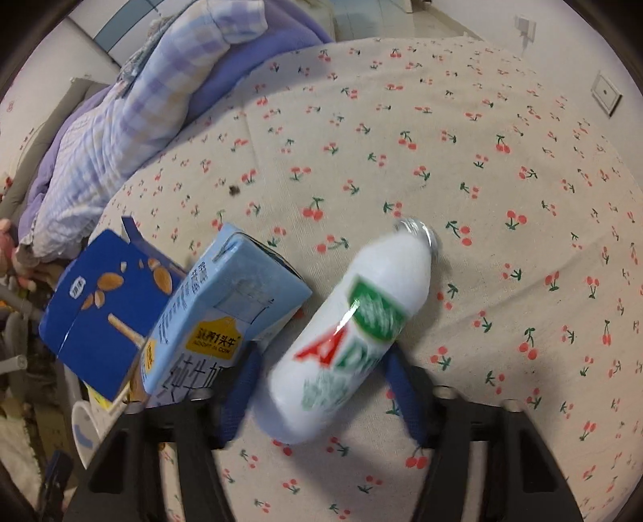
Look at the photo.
Prompt: the white bottle located at column 354, row 329, width
a. 2.2 inches
b. 1.3 inches
c. 0.5 inches
d. 0.8 inches
Response: b. 1.3 inches

Prompt: Depth of the cherry-print tablecloth located at column 502, row 181 from the viewer?
a. 10.2 inches
b. 4.8 inches
Response: b. 4.8 inches

Prompt: Find the real distance, not the image one, between the cherry-print tablecloth located at column 502, row 181 and the white bottle located at column 354, row 329.
a. 2.6 inches
b. 25.8 inches
c. 5.6 inches
d. 12.0 inches
Response: c. 5.6 inches

